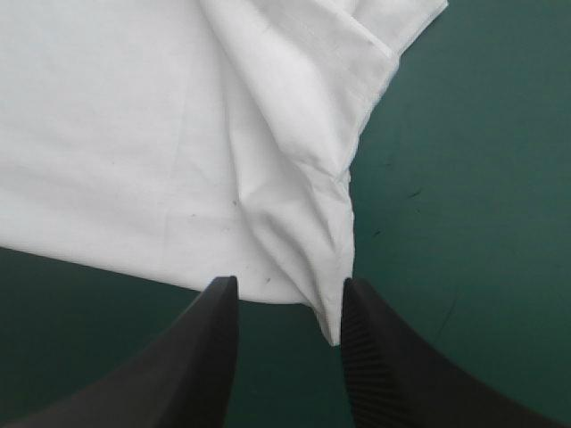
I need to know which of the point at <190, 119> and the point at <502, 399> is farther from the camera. the point at <190, 119>
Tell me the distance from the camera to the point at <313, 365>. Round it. 0.27 m
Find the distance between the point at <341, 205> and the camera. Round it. 0.24 m
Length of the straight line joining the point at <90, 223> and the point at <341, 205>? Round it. 0.16 m
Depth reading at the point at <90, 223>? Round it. 0.28 m
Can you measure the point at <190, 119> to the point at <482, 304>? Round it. 0.20 m
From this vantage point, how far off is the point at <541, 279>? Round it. 0.25 m
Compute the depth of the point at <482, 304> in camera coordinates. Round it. 0.25 m
